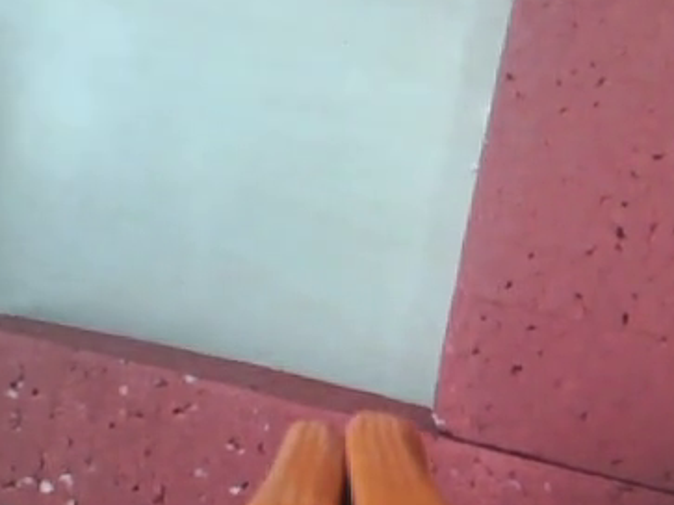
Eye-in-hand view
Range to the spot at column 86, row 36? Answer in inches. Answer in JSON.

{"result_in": 9.6}

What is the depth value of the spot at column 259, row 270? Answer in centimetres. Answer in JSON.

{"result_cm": 23.3}

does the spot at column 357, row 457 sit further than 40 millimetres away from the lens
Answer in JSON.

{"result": true}

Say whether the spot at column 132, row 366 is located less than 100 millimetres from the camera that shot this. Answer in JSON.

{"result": false}

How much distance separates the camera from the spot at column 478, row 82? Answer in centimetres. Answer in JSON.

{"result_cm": 22.6}

